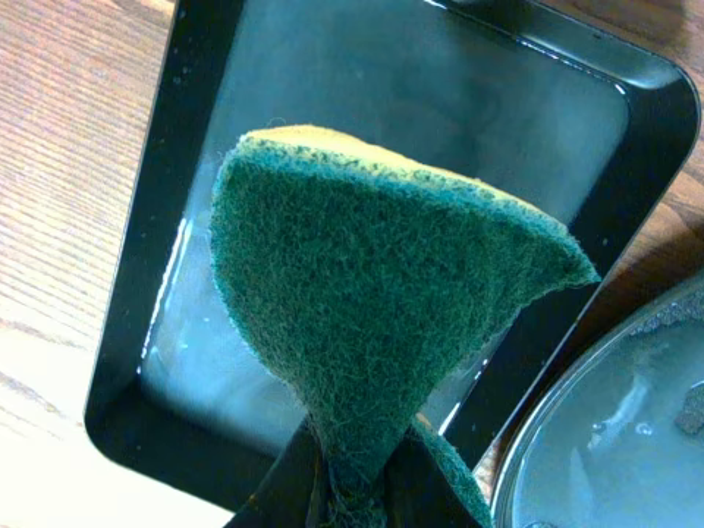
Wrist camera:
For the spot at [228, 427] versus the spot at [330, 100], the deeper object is the spot at [228, 427].
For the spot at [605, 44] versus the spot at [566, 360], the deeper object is the spot at [566, 360].
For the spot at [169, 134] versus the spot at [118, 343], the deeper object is the spot at [118, 343].
